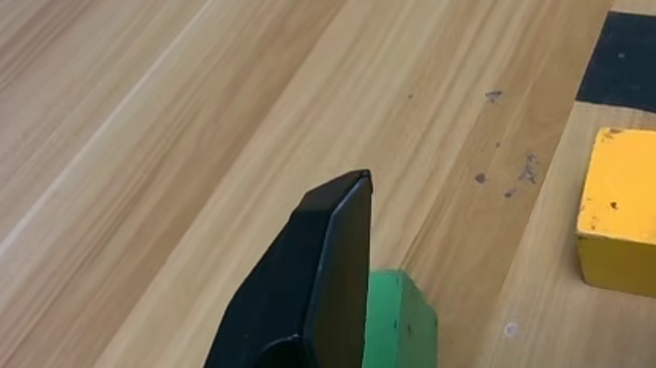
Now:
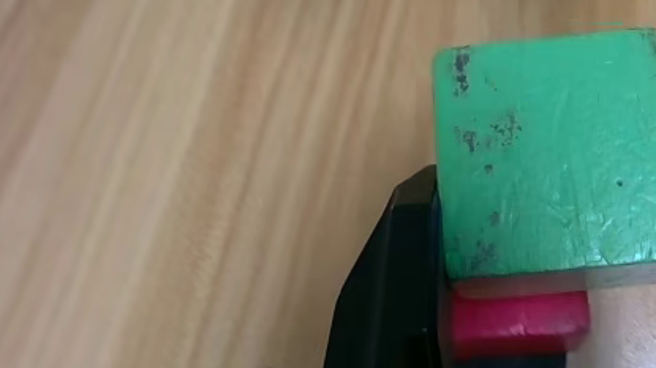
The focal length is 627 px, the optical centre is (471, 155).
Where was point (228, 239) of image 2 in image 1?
[479, 29]
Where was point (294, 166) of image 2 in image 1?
out of view
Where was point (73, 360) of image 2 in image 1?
[378, 82]
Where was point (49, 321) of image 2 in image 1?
[366, 63]
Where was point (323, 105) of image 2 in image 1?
out of view
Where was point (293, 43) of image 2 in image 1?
out of view
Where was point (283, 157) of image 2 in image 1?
out of view
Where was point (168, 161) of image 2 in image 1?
out of view
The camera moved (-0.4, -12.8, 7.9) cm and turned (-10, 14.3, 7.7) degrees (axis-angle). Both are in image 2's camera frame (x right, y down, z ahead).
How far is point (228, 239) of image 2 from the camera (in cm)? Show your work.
Same point in image 1: (479, 29)
Lens distortion: small
Without the rotation = (479, 29) rotated by (10, -14.3, -7.7) degrees = (289, -86)
Shift in y = -86 - 239 = -325 px
Pixels from centre = -86 - 155 = -241 px
Depth = (focal length · move down - pixels from centre · move ahead) / shift = (627 · (-12.8) - (-241) · 7.9) / (-325) = (-8025.6 - (-1903.9)) / (-325) = -6121.7 / (-325) = 18.8 cm
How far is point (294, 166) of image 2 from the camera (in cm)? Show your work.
Same point in image 1: out of view, so can't triangulate
Depth ≈ 19.7 cm
